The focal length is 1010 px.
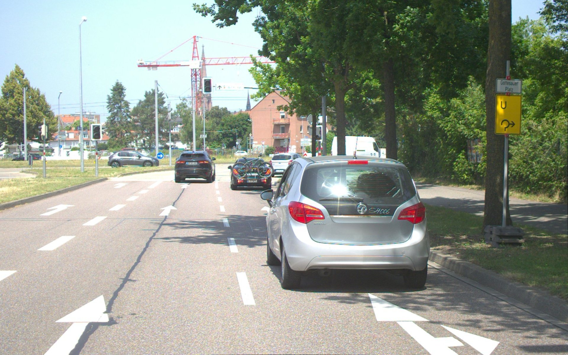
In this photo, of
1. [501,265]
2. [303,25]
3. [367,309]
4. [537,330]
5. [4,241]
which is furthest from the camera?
[303,25]

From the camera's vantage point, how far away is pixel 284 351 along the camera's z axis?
8.19 m

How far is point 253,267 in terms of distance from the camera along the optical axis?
567 inches

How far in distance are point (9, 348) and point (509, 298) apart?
5.78 m

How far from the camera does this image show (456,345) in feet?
27.8

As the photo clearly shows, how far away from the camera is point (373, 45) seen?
25.9m

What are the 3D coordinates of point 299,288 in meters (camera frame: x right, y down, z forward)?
(0.19, 1.25, 11.17)

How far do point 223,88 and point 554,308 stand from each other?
52.4 metres

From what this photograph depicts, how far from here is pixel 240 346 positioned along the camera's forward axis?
27.3ft

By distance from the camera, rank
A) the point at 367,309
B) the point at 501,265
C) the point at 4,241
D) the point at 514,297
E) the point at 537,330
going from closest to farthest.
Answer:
the point at 537,330 → the point at 367,309 → the point at 514,297 → the point at 501,265 → the point at 4,241

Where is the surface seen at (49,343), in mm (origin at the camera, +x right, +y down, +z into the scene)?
(-1917, 1384, 8351)

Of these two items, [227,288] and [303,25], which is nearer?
[227,288]

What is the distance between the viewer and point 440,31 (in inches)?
1023

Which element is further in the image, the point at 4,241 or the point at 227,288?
the point at 4,241

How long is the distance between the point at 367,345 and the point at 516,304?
3093mm

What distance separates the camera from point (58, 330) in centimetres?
896

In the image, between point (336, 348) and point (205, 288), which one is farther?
point (205, 288)

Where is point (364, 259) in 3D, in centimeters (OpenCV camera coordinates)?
(88, 91, 1079)

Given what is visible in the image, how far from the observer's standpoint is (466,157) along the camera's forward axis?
39153 millimetres

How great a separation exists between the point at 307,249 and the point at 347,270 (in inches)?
19.9

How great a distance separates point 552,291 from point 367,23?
1390 centimetres

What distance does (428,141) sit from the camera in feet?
157

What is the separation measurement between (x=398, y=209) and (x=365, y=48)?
1646 centimetres
